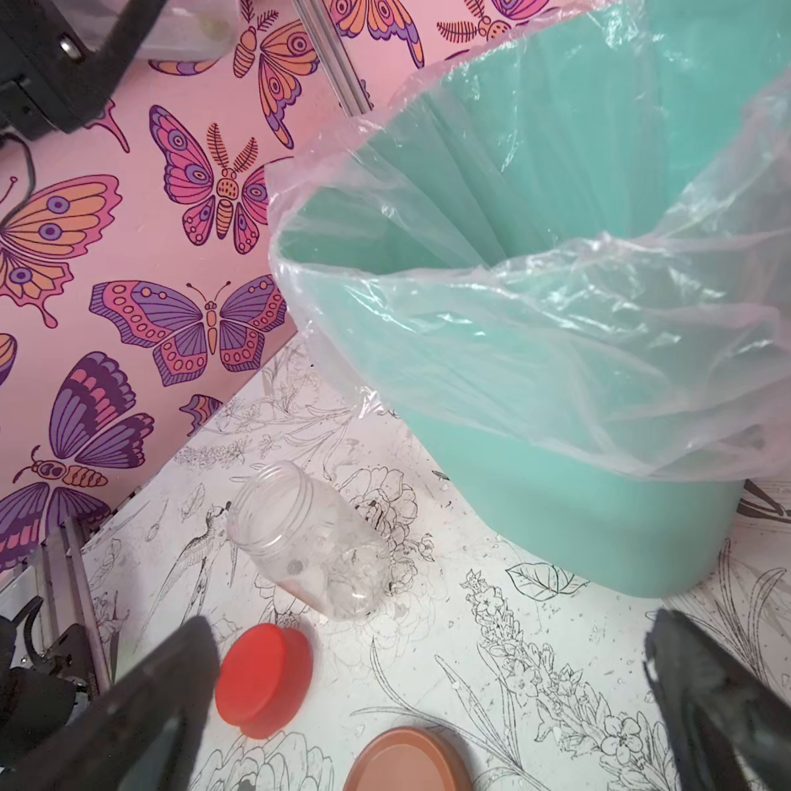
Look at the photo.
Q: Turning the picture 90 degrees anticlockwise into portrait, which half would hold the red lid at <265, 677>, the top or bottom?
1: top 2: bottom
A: 2: bottom
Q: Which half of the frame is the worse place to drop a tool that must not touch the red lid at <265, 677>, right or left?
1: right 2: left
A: 2: left
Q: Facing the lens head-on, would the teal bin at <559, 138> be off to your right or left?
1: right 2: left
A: 2: left
